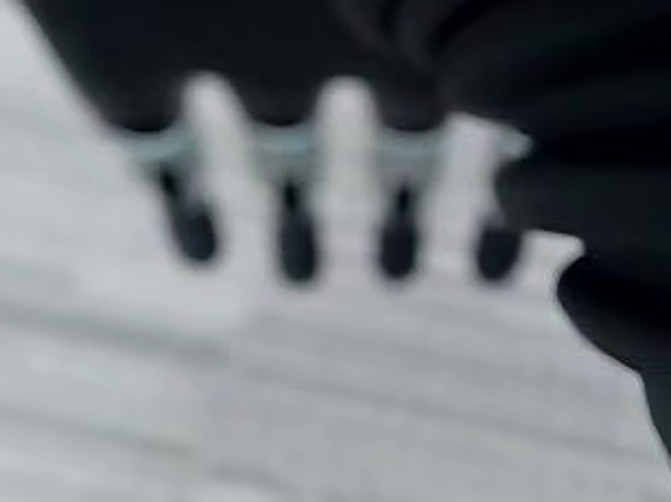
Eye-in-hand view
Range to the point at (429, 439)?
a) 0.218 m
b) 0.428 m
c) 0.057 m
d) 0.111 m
b)
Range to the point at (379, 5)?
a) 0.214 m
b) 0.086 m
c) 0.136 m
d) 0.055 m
b)
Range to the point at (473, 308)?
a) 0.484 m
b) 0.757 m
a)
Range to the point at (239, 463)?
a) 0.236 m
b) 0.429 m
b)
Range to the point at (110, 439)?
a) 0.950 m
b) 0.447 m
b)
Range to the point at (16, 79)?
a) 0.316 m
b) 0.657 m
b)
